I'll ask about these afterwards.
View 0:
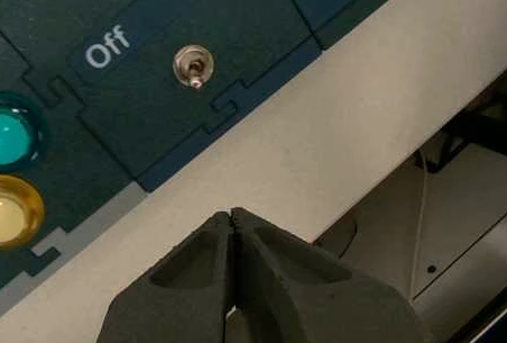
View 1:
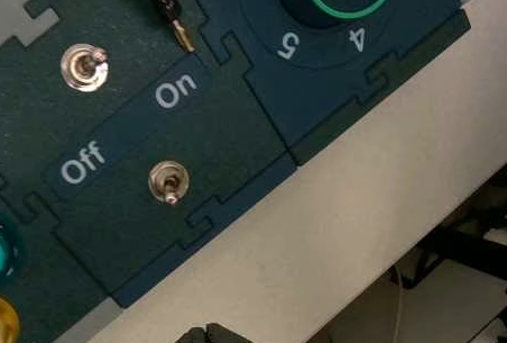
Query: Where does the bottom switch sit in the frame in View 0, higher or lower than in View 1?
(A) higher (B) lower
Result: (A) higher
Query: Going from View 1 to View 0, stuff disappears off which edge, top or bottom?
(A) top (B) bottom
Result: (A) top
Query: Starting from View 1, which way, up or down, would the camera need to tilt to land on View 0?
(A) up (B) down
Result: (B) down
